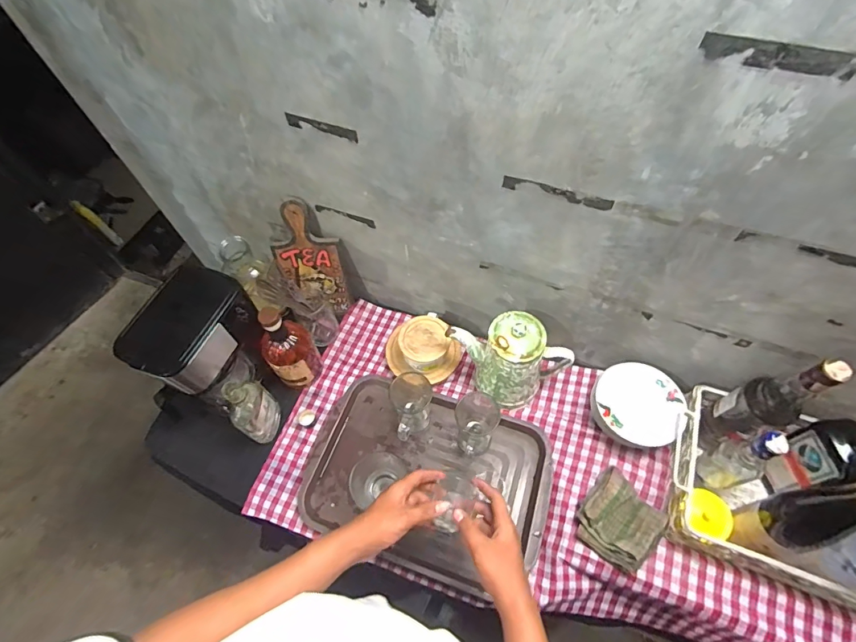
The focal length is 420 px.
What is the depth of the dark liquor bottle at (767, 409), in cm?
63.4
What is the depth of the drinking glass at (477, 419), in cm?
78.5
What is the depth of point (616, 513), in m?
0.667
